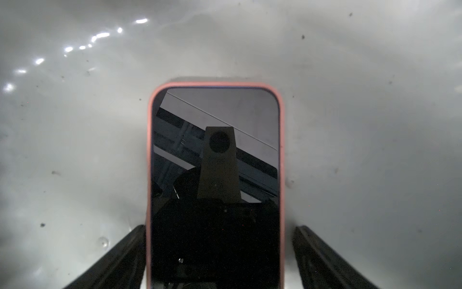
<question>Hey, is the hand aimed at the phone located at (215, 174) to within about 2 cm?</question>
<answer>No.</answer>
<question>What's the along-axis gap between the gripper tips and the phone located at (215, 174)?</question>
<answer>0.4 in forward.</answer>
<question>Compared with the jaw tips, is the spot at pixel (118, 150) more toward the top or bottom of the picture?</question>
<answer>Top.</answer>
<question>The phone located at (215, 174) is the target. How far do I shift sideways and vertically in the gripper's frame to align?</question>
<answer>0.3 in left; 1.3 in up.</answer>
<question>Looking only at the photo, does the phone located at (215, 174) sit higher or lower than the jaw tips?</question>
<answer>Higher.</answer>
